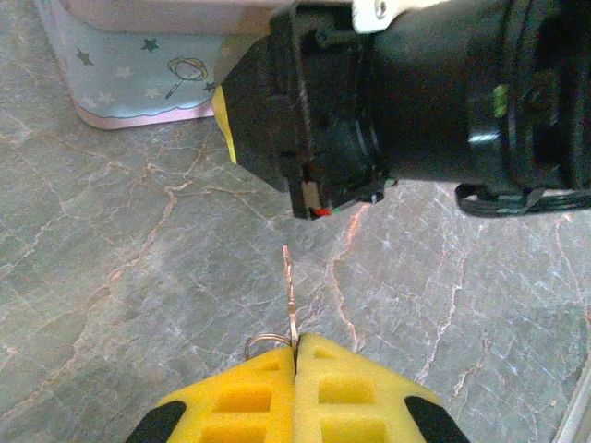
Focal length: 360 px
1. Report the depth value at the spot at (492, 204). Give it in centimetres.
11cm.
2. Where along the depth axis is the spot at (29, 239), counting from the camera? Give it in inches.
6in.
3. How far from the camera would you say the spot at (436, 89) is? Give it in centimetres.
10cm.
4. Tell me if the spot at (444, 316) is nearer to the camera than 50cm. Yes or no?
Yes.
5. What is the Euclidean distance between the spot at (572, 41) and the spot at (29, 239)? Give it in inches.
7in.
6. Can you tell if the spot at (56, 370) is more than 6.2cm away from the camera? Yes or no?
Yes.
